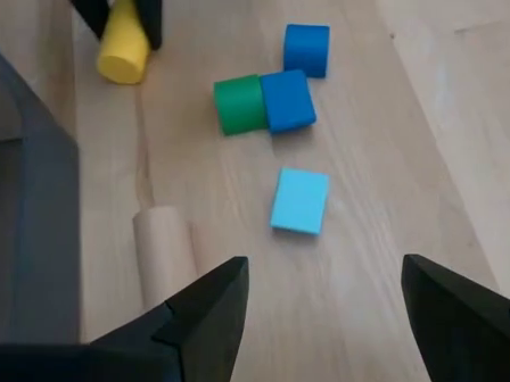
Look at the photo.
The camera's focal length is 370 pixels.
Prompt: Say someone nudges the tan cylinder near 162,251 straight toward the middle of the picture. Would it slide right or left?
Response: Right

Prompt: With left and right reversed by mistake, which of the light blue block near 301,200 or the tan cylinder near 162,251 would be picked as 'the one on the left'?
Response: The light blue block

